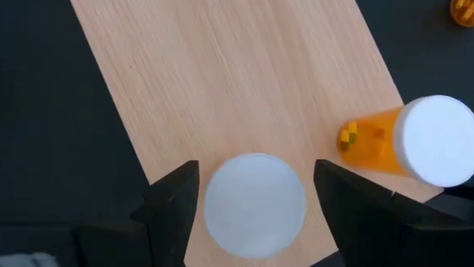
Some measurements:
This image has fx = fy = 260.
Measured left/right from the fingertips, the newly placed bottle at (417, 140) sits 0.08 metres to the right.
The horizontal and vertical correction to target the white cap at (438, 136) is 0.09 metres to the right and 0.01 metres up.
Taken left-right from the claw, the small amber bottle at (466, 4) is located 0.22 metres to the right.
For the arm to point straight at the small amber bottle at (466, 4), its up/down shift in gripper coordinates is 0.08 metres up.
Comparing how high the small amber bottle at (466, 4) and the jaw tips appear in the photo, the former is higher.
